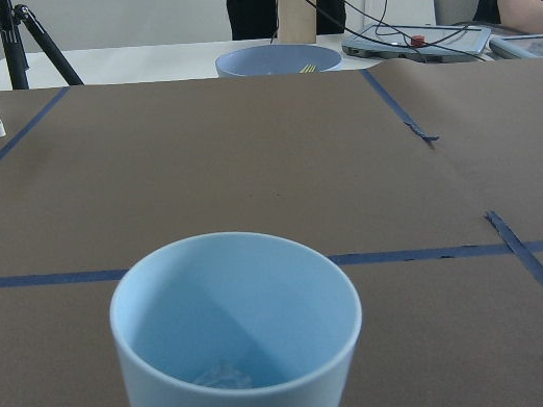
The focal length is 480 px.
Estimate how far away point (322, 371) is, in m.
0.143
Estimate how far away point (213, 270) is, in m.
0.191
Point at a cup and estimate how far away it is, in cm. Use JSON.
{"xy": [229, 319], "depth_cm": 19.5}
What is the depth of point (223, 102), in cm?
57.0
